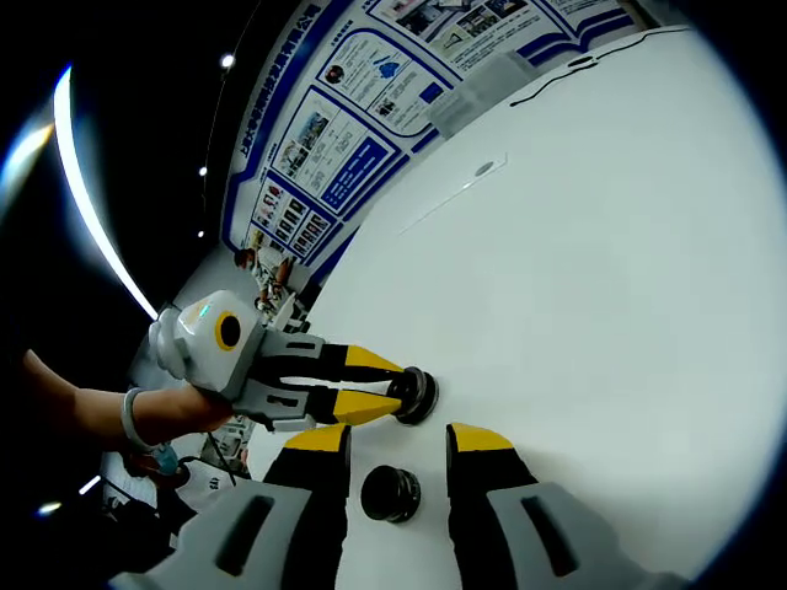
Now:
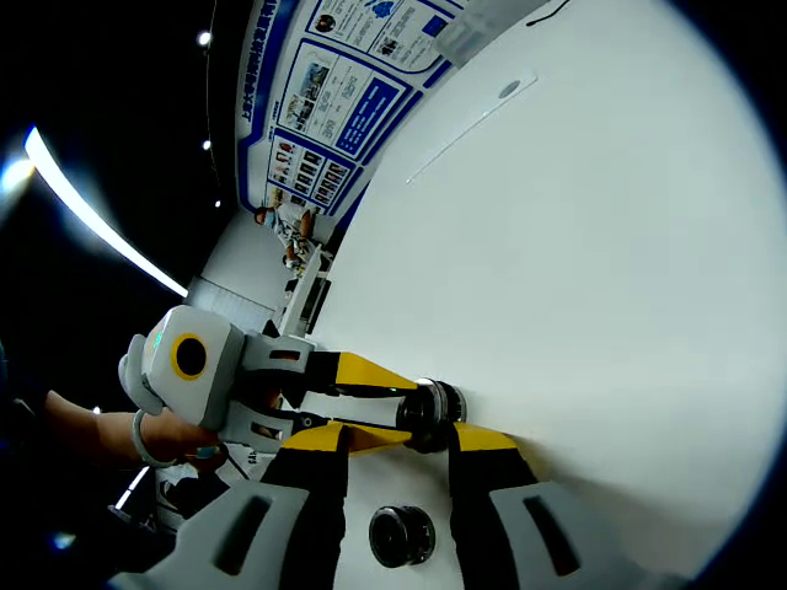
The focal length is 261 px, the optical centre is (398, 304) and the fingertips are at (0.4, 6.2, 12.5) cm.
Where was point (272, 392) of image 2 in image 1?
[287, 373]
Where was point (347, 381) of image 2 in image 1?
[354, 364]
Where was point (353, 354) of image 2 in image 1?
[358, 346]
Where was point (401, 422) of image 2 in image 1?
[391, 394]
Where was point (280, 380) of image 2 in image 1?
[295, 365]
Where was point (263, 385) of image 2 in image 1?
[279, 368]
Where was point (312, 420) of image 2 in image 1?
[326, 391]
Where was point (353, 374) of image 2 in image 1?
[359, 359]
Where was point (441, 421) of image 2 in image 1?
[421, 399]
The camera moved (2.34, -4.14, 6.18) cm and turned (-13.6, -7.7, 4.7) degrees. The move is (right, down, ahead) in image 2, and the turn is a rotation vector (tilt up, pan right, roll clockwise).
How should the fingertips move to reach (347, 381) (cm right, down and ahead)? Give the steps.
Match in image 1: (354, 364)
Lens distortion: small
With the camera's turn undone = (354, 364) rotated by (13.6, 7.7, -4.7) degrees = (393, 302)
Parallax in y = 302 - 381 = -79 px
Pixels from centre = 302 - 304 = -2 px
Depth = (focal length * move down - pixels from centre * move ahead) / parallax = (261 * (-4.14) - (-2) * 6.18) / (-79) = (-1080.54 - (-12.36)) / (-79) = -1068.18 / (-79) = 13.5 cm
Right of the camera: about -2.8 cm
Down from the camera: about 4.2 cm
From the fingertips = (right, down, depth) - fingertips = (-2.8, 4.2, 13.5) - (0.4, 6.2, 12.5) = (-3.2, -2.0, 1.0) cm
Between the fingers? no
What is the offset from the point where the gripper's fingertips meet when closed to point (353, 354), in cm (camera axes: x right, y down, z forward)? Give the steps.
Match in image 1: (358, 346)
Lens distortion: small
With the camera's turn undone = (358, 346) rotated by (13.6, 7.7, -4.7) degrees = (395, 285)
Parallax in y = 285 - 354 = -69 px
Pixels from centre = 285 - 304 = -19 px
Depth = (focal length * move down - pixels from centre * move ahead) / parallax = (261 * (-4.14) - (-19) * 6.18) / (-69) = (-1080.54 - (-117.42)) / (-69) = -963.12 / (-69) = 14.0 cm
Right of the camera = (x - centre x) * depth / focal length = (353 - 398) * 14.0 / 261 = -2.4 cm
Down from the camera = (y - centre y) * depth / focal length = (354 - 304) * 14.0 / 261 = 2.7 cm
From the fingertips = (right, down, depth) - fingertips = (-2.4, 2.7, 14.0) - (0.4, 6.2, 12.5) = (-2.8, -3.5, 1.5) cm
Between the fingers? no
